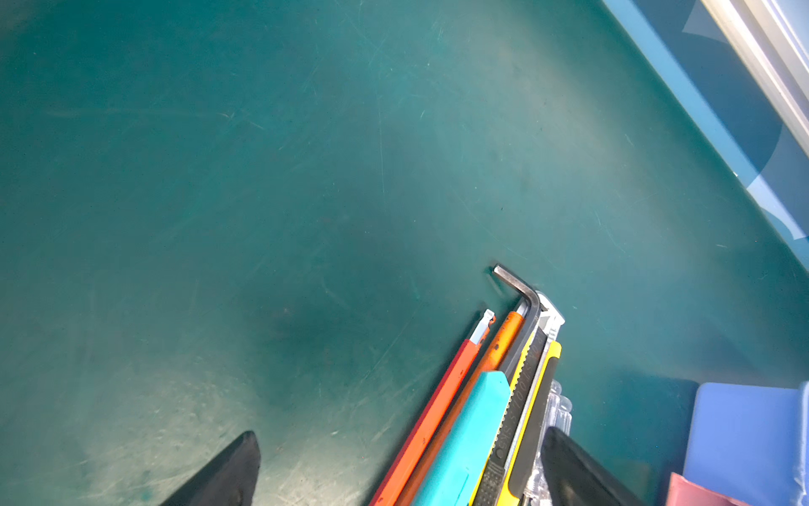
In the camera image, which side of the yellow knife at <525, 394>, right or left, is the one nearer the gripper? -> Left.
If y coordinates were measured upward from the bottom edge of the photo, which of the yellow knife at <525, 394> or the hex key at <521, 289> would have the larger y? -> The hex key.
